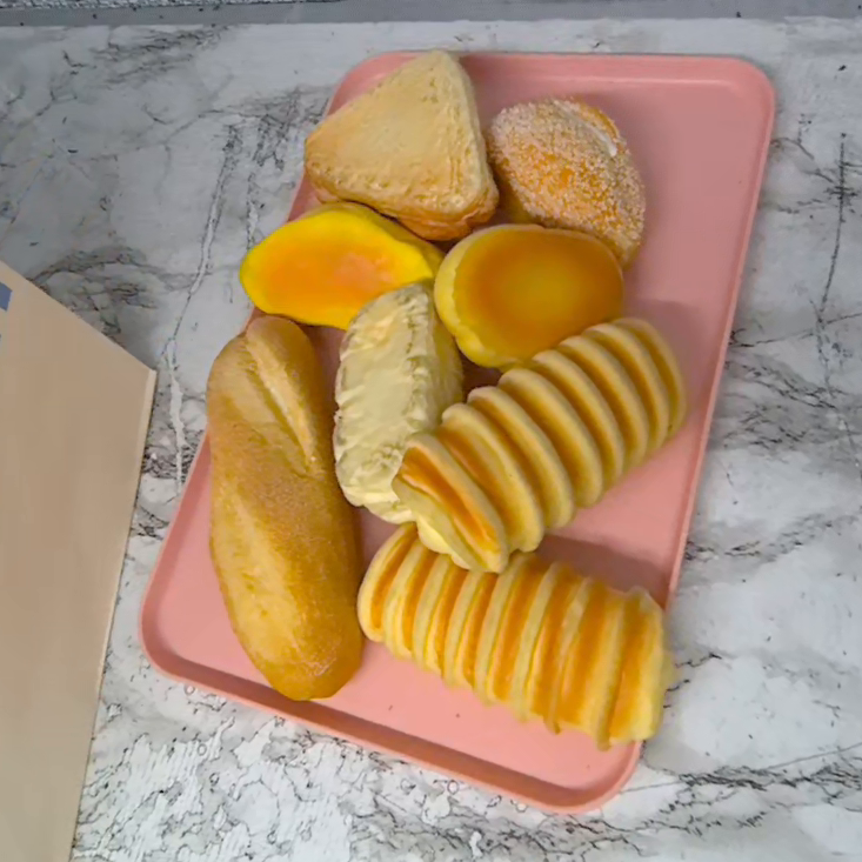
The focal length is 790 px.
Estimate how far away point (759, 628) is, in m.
0.352
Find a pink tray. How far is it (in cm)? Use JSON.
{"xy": [692, 106], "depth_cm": 44.2}
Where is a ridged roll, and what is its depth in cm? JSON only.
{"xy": [549, 434], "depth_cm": 33.7}
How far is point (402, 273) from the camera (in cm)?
41.2
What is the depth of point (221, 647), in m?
0.415
